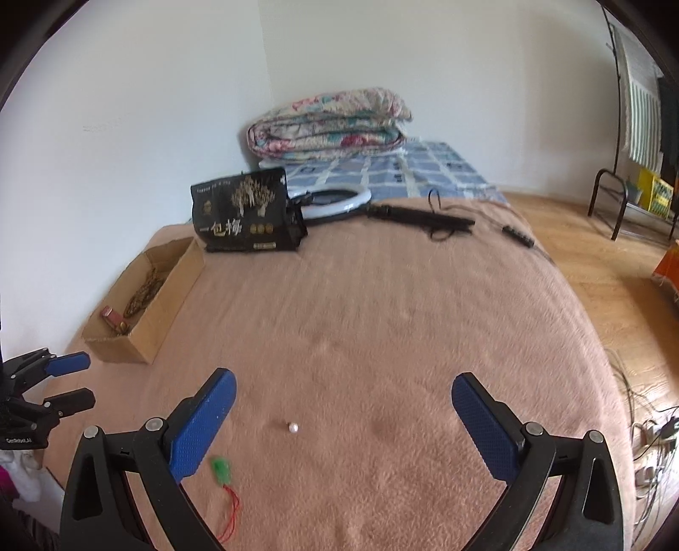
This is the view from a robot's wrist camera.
Input: Which is nearer to the camera, would you say: point (x=354, y=336) or point (x=328, y=174)? Answer in a sentence.
Output: It looks like point (x=354, y=336) is nearer.
Input: What distance is point (x=295, y=370) from the camera at in cm? Answer in a sentence.
Output: Its depth is about 26.8cm.
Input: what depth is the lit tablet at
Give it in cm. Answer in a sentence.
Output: The camera can't see the lit tablet from here.
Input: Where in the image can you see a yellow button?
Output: There isn't a yellow button in this view.
Input: please estimate depth for the small white pearl
Give it in cm. Answer in a sentence.
Output: It's roughly 21.6cm from the lens.
